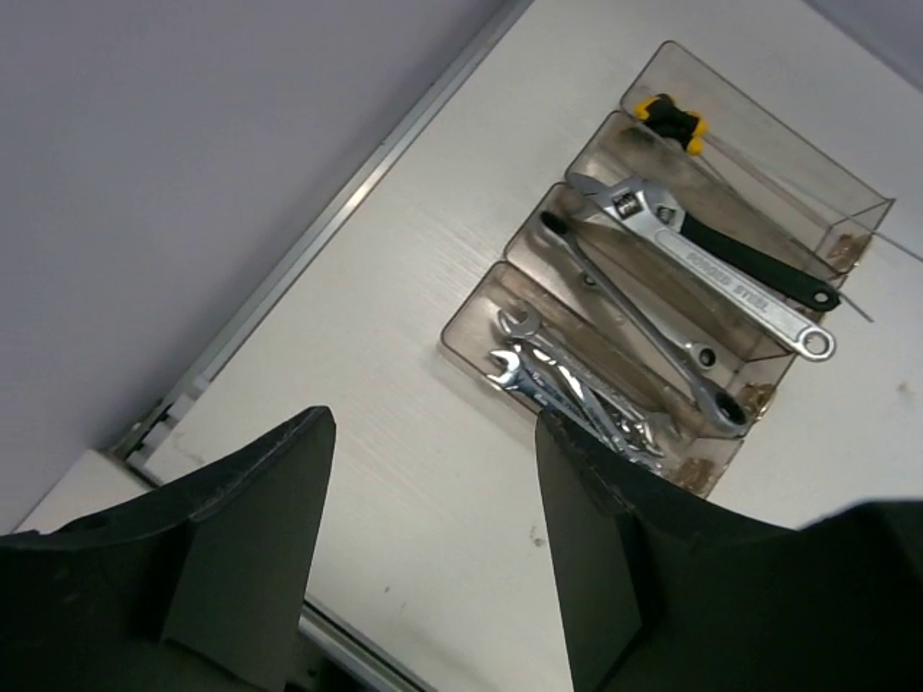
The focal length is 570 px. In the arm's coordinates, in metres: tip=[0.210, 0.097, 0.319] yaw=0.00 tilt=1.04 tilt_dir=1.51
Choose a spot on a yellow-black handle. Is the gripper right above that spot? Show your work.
Yellow-black handle: at (671, 118)
Spot straight below the gripper: (409, 434)
Gap right in the picture ≈ 0.211 m
Gap up in the picture ≈ 0.259 m
Picture right, in the arm's axes = (cos(yaw), sin(yaw)) = (cos(0.00), sin(0.00)) = (1.000, 0.000)
Picture up, in the arm's axes = (-sin(yaw), cos(yaw)) = (0.000, 1.000)
Move = gap right × picture right + gap up × picture up = 0.211 × (1.000, 0.000) + 0.259 × (0.000, 1.000) = (0.211, 0.259) m
Target = tip + move = (0.210, 0.097) + (0.211, 0.259) = (0.421, 0.356) m
Distance to move = √(0.211² + 0.259²) = 0.334 m
Lined up (within 0.02 m)? 0.334 ≥ 0.02, so no
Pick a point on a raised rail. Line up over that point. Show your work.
Raised rail: at (361, 195)
Spot straight below the gripper: (409, 434)
Gap right in the picture ≈ -0.044 m
Gap up in the picture ≈ 0.199 m
Picture right, in the arm's axes = (cos(yaw), sin(yaw)) = (cos(0.00), sin(0.00)) = (1.000, 0.000)
Picture up, in the arm's axes = (-sin(yaw), cos(yaw)) = (0.000, 1.000)
Move = gap right × picture right + gap up × picture up = -0.044 × (1.000, 0.000) + 0.199 × (0.000, 1.000) = (-0.044, 0.199) m
Target = tip + move = (0.210, 0.097) + (-0.044, 0.199) = (0.166, 0.296) m
Distance to move = √((-0.044)² + 0.199²) = 0.204 m
Already lined up (within 0.02 m)? 0.204 ≥ 0.02, so no
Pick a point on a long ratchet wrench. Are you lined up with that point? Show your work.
Long ratchet wrench: at (641, 319)
Spot straight below the gripper: (409, 434)
Gap right in the picture ≈ 0.175 m
Gap up in the picture ≈ 0.087 m
Picture right, in the arm's axes = (cos(yaw), sin(yaw)) = (cos(0.00), sin(0.00)) = (1.000, 0.000)
Picture up, in the arm's axes = (-sin(yaw), cos(yaw)) = (0.000, 1.000)
Move = gap right × picture right + gap up × picture up = 0.175 × (1.000, 0.000) + 0.087 × (0.000, 1.000) = (0.175, 0.087) m
Target = tip + move = (0.210, 0.097) + (0.175, 0.087) = (0.385, 0.184) m
Distance to move = √(0.175² + 0.087²) = 0.195 m
Lined up (within 0.02 m)? 0.195 ≥ 0.02, so no
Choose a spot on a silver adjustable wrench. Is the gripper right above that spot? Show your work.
Silver adjustable wrench: at (729, 283)
Spot straight below the gripper: (409, 434)
Gap right in the picture ≈ 0.243 m
Gap up in the picture ≈ 0.115 m
Picture right, in the arm's axes = (cos(yaw), sin(yaw)) = (cos(0.00), sin(0.00)) = (1.000, 0.000)
Picture up, in the arm's axes = (-sin(yaw), cos(yaw)) = (0.000, 1.000)
Move = gap right × picture right + gap up × picture up = 0.243 × (1.000, 0.000) + 0.115 × (0.000, 1.000) = (0.243, 0.115) m
Target = tip + move = (0.210, 0.097) + (0.243, 0.115) = (0.453, 0.212) m
Distance to move = √(0.243² + 0.115²) = 0.269 m
Lined up (within 0.02 m)? 0.269 ≥ 0.02, so no
